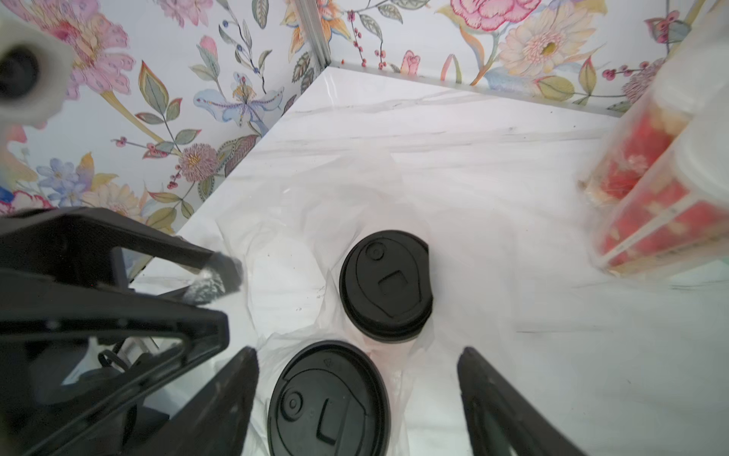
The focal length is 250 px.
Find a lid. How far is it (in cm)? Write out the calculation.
Location: (330, 407)
Edge pixels: (272, 398), (387, 398)
Size in pixels = 387 - 272 = 115 px
Physical size ≈ 8.2 cm
Distance from the camera = focal length * physical size / size in pixels = 250 * 8.2 / 115 = 17.8 cm
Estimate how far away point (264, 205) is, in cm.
51.8
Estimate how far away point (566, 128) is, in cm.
45.1
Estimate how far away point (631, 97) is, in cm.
44.9
